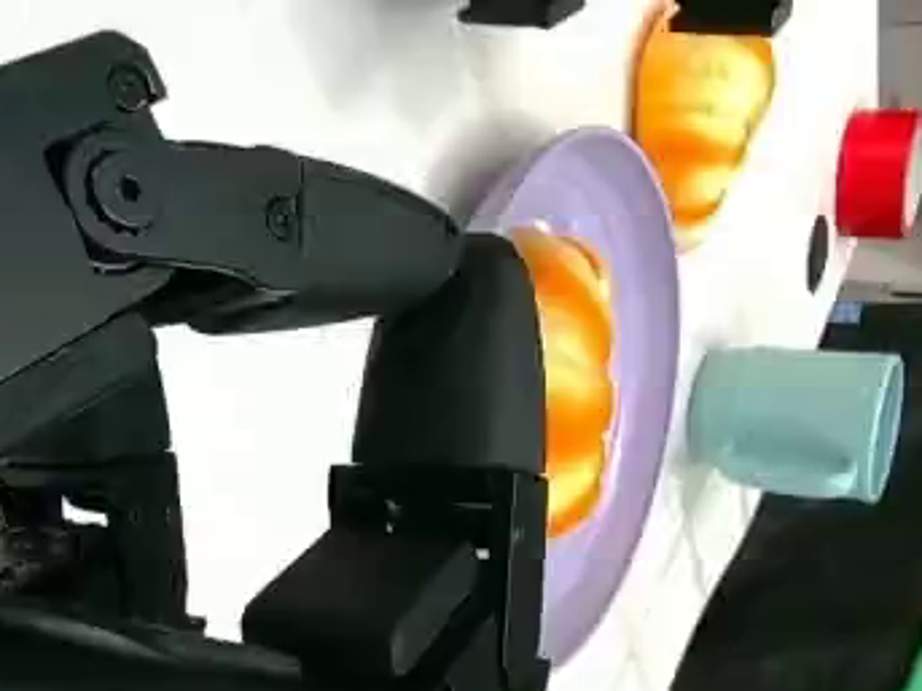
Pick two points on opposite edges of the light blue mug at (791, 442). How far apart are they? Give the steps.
Actual size ≈ 7.8 cm
Opposite edges: (788, 495), (799, 350)
Size in pixels = √((799 − 788)² + (495 − 350)²) = 145 px
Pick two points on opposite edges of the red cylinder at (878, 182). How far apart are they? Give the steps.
Actual size ≈ 9.6 cm
Opposite edges: (872, 241), (886, 107)
Size in pixels = √((886 − 872)² + (241 − 107)²) = 135 px
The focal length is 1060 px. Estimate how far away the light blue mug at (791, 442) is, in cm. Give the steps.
Depth = focal length × actual size ÷ size in pixels = 1060 × 7.8 ÷ 145 = 57.0 cm
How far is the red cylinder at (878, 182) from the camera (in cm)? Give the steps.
Depth = focal length × actual size ÷ size in pixels = 1060 × 9.6 ÷ 135 = 75.4 cm
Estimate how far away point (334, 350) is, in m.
0.298
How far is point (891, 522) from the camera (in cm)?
102.1
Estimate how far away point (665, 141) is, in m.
0.433
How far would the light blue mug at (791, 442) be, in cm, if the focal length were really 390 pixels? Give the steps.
Depth = focal length × actual size ÷ size in pixels = 390 × 7.8 ÷ 145 = 21.0 cm
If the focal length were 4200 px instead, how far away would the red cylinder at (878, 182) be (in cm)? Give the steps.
Depth = focal length × actual size ÷ size in pixels = 4200 × 9.6 ÷ 135 = 298.7 cm
